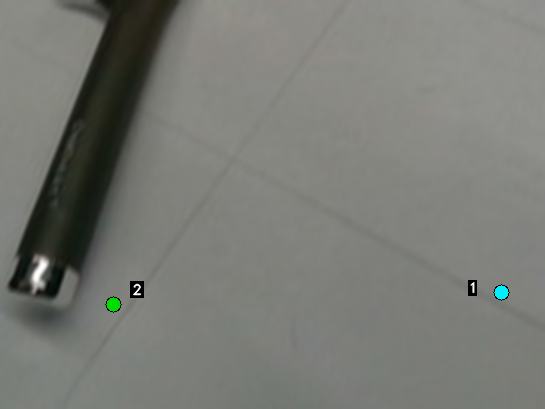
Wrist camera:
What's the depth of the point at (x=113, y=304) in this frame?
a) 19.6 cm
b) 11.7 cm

a)

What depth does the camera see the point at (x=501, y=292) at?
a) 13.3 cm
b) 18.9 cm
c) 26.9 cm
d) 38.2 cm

b)

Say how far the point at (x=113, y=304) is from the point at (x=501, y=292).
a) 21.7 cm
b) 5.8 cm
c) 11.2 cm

c)

